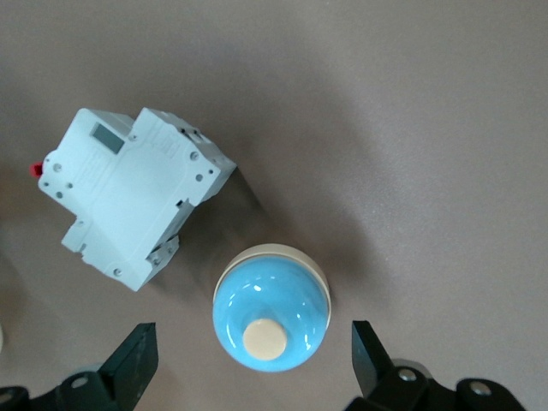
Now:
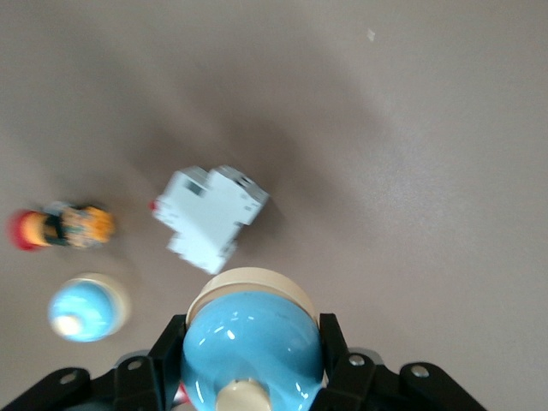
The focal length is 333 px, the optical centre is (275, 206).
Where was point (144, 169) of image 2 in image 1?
[35, 115]
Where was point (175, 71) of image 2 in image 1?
out of view
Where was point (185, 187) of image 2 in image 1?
[93, 136]
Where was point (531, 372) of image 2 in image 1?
out of view
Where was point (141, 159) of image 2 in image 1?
[31, 98]
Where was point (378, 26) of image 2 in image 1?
out of view
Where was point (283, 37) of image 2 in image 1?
out of view
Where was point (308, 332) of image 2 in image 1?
moved
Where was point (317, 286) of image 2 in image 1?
hidden
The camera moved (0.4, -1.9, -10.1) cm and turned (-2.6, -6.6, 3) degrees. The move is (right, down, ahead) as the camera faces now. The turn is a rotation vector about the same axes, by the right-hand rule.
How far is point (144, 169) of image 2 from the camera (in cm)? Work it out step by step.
In image 1: (35, 115)
Lens distortion: small
Corrected for the turn = (35, 115) rotated by (2.6, 6.6, -3) degrees = (82, 117)
Parallax in x = 82 - 144 = -62 px
Pixels from centre = 82 - 275 = -193 px
Depth = (focal length × move right - pixels from centre × move ahead) / parallax = (333 × 0.4 - (-193) × (-10.1)) / (-62) = (133.2 - 1949.3) / (-62) = -1816.1 / (-62) = 29.3 cm
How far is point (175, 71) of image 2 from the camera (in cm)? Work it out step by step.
In image 1: out of view, so can't triangulate
Estimated depth ≈ 26.6 cm
